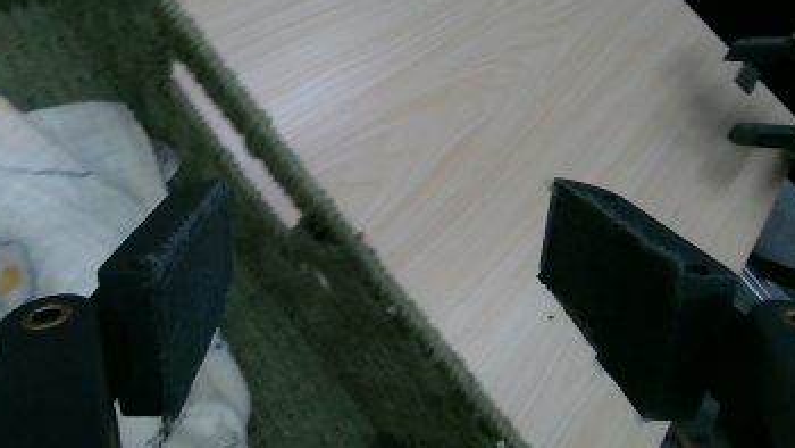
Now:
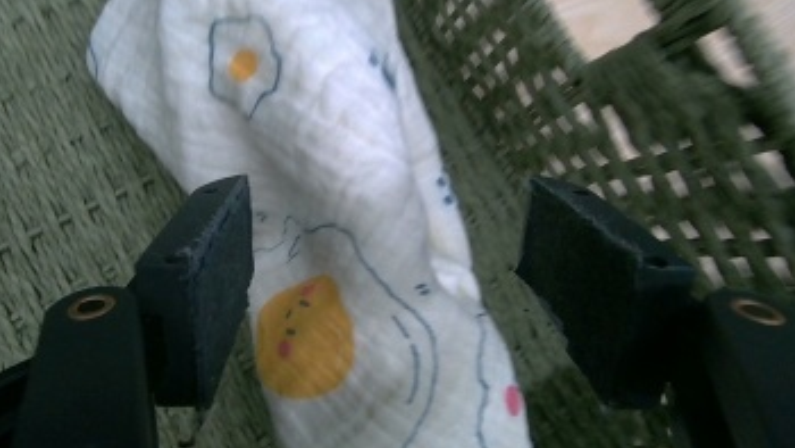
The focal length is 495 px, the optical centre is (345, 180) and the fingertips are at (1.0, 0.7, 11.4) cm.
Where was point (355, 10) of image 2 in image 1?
[110, 215]
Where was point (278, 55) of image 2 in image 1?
[33, 271]
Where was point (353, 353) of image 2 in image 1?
out of view
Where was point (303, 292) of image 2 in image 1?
out of view
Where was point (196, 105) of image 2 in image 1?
out of view
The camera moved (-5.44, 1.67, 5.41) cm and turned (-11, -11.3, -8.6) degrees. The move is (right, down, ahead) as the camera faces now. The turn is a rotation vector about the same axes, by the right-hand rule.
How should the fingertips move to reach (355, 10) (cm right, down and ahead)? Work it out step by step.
Match in image 1: (110, 215)
Lens distortion: small
With the camera's turn undone = (110, 215) rotated by (11, 11.3, 8.6) degrees = (223, 94)
Shift in x = 223 − 355 = -132 px
Pixels from centre = 223 − 345 = -122 px
Depth = (focal length × move right − pixels from centre × move ahead) / shift = (495 × (-5.44) − (-122) × 5.41) / (-132) = (-2692.8 − (-660.02)) / (-132) = -2032.78 / (-132) = 15.4 cm
Right of the camera = (x − centre x) × depth / focal length = (355 − 345) × 15.4 / 495 = 0.3 cm
Down from the camera = (y − centre y) × depth / focal length = (10 − 180) × 15.4 / 495 = -5.3 cm
Offset = (right, down, depth) − fingertips = (0.3, -5.3, 15.4) − (1.0, 0.7, 11.4) = (-0.7, -6.0, 4.0) cm
Would the fingertips close on that exact spot? no
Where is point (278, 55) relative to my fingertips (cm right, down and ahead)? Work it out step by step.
Match in image 1: (33, 271)
Lens distortion: small
With the camera's turn undone = (33, 271) rotated by (11, 11.3, 8.6) degrees = (155, 135)
Shift in x = 155 − 278 = -123 px
Pixels from centre = 155 − 345 = -190 px
Depth = (focal length × move right − pixels from centre × move ahead) / shift = (495 × (-5.44) − (-190) × 5.41) / (-123) = (-2692.8 − (-1027.9)) / (-123) = -1664.9 / (-123) = 13.5 cm
Right of the camera = (x − centre x) × depth / focal length = (278 − 345) × 13.5 / 495 = -1.8 cm
Down from the camera = (y − centre y) × depth / focal length = (55 − 180) × 13.5 / 495 = -3.4 cm
Offset = (right, down, depth) − fingertips = (-1.8, -3.4, 13.5) − (1.0, 0.7, 11.4) = (-2.8, -4.1, 2.1) cm
Would the fingertips close on that exact spot? no
